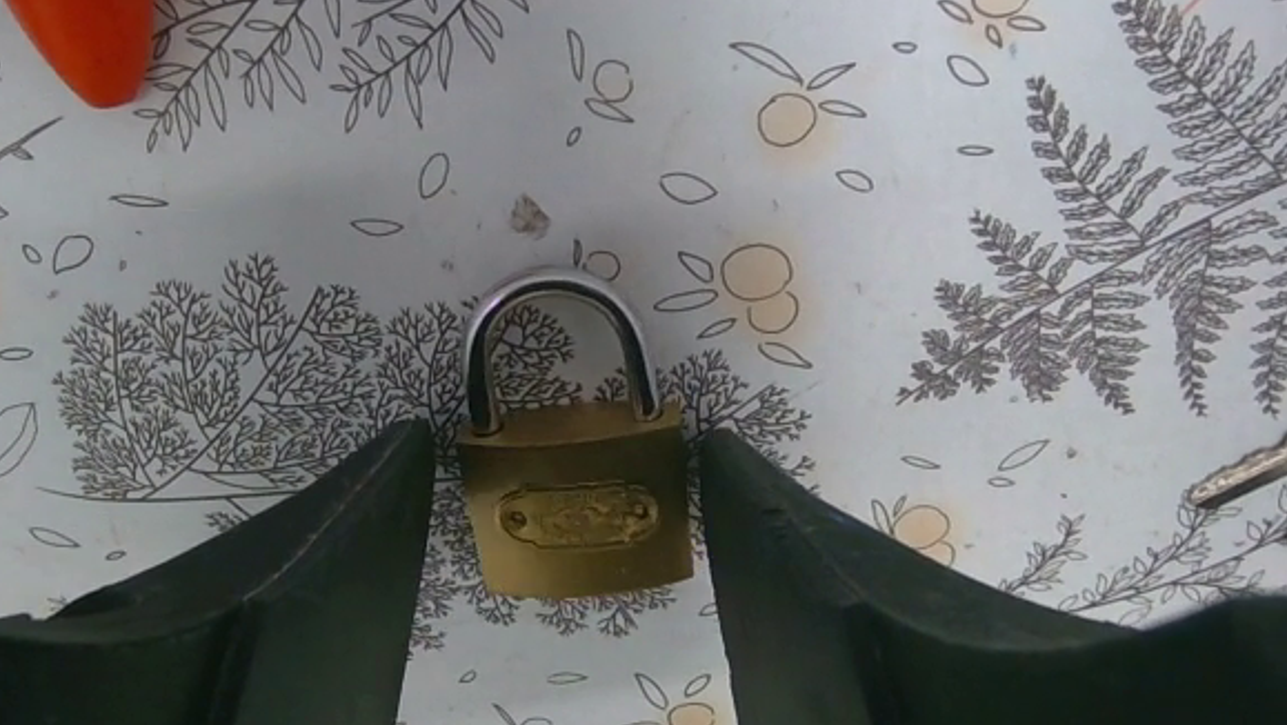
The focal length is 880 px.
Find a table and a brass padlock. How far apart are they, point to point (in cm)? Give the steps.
Table: at (990, 134), depth ≈ 13.0 cm
Brass padlock: at (574, 512), depth ≈ 14.2 cm
Difference in the image plane ≈ 8.6 cm
Depth difference = 14.2 − 13.0 = 1.2 cm
Total distance = √(difference in the image plane² + depth difference²) = √(8.6² + 1.2²) = 8.7 cm
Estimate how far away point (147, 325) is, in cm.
14.3
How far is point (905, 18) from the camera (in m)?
0.124
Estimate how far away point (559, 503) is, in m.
0.141
